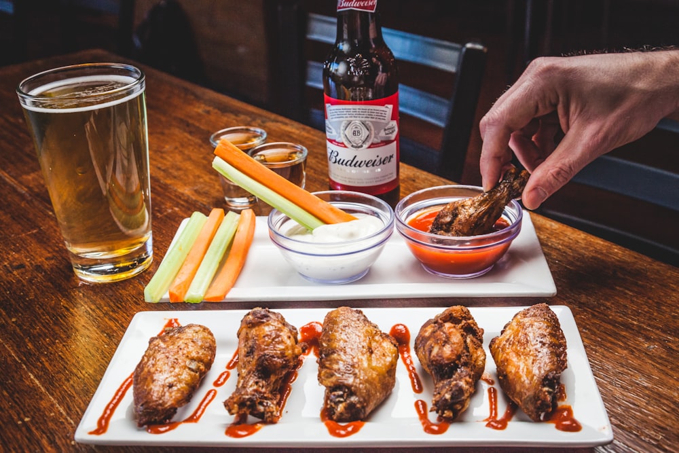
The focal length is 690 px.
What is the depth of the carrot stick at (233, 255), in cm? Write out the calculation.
Opposite edges: (253, 211), (214, 302)
True size ≈ 7.9 cm
Size in the image = √((253 − 214)² + (302 − 211)²) = 99 px
Distance = focal length × true size ÷ size in the image = 690 × 7.9 ÷ 99 = 55.1 cm
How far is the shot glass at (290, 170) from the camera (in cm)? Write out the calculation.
Opposite edges: (267, 143), (267, 215)
True size ≈ 6.8 cm
Size in the image = 215 − 143 = 72 px
Distance = focal length × true size ÷ size in the image = 690 × 6.8 ÷ 72 = 65.2 cm
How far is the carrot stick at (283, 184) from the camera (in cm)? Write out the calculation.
Opposite edges: (217, 144), (345, 222)
True size ≈ 12.4 cm
Size in the image = √((345 − 217)² + (222 − 144)²) = 150 px
Distance = focal length × true size ÷ size in the image = 690 × 12.4 ÷ 150 = 57.0 cm
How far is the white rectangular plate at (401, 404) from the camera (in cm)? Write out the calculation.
Opposite edges: (101, 377), (595, 377)
True size ≈ 28.7 cm
Size in the image = 595 − 101 = 494 px
Distance = focal length × true size ÷ size in the image = 690 × 28.7 ÷ 494 = 40.1 cm
